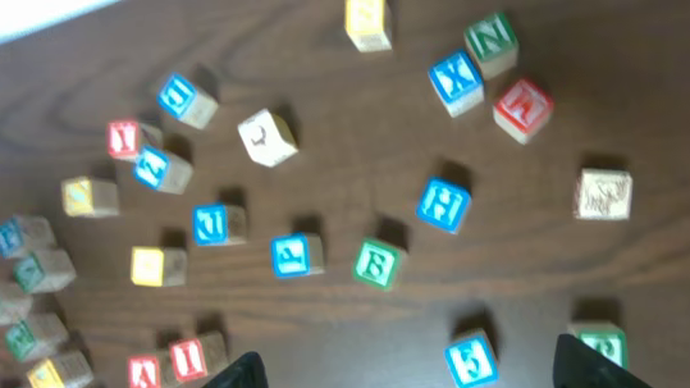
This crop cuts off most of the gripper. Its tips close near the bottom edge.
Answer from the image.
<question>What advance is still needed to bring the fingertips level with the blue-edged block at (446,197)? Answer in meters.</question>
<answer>Around 0.211m</answer>
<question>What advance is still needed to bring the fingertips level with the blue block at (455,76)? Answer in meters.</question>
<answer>Around 0.252m</answer>
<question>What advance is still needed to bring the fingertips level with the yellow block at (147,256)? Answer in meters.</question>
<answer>Around 0.239m</answer>
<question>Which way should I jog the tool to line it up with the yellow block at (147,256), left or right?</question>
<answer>Left</answer>
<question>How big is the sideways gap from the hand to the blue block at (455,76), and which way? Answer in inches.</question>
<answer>Right 1.6in</answer>
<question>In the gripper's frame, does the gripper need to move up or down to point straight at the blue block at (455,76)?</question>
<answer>Up</answer>
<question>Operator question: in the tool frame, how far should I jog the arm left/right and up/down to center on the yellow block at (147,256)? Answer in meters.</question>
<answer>Left 0.217m and down 0.098m</answer>
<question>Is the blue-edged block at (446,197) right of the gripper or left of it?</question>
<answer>Right</answer>
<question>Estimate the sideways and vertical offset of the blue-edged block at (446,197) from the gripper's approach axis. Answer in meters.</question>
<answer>Right 0.033m and down 0.033m</answer>
